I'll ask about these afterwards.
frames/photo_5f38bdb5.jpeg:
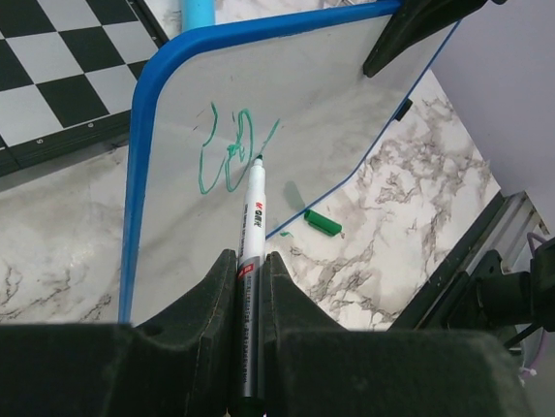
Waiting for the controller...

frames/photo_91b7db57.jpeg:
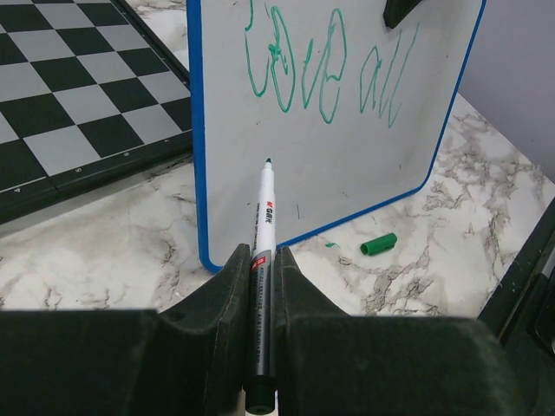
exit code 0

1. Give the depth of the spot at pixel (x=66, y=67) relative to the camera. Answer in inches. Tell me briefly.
Roughly 10.9 inches from the viewpoint.
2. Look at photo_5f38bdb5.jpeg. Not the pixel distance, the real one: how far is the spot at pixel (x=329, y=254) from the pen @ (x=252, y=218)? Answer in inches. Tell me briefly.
Around 9.5 inches, point to point.
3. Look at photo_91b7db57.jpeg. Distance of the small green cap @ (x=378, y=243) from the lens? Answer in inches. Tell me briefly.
Approximately 12.8 inches.
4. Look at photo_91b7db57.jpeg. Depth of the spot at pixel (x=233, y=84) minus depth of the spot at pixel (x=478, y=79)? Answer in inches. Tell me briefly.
Looks like -17.2 inches.
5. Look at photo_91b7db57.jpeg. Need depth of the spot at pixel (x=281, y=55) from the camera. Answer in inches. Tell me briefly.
8.2 inches or so.
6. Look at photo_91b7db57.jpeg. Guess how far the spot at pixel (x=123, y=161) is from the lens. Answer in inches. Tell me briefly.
About 10.0 inches.
